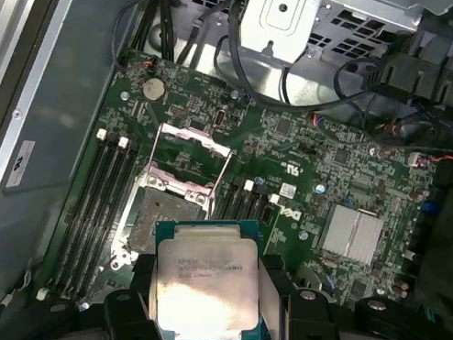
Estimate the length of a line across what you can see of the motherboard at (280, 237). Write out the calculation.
Physical size ≈ 30.7 cm
Edge pixels: (79, 166), (404, 281)
Size in pixels = sqrt((404 - 79)^2 + (281 - 166)^2) = 345 px
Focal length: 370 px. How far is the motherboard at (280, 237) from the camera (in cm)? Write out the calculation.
Distance from the camera = focal length * physical size / size in pixels = 370 * 30.7 / 345 = 32.9 cm
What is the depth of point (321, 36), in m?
0.317
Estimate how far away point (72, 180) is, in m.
0.332
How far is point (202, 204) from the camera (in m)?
0.323
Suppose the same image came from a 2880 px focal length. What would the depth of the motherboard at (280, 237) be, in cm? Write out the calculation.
Distance from the camera = focal length * physical size / size in pixels = 2880 * 30.7 / 345 = 256.3 cm
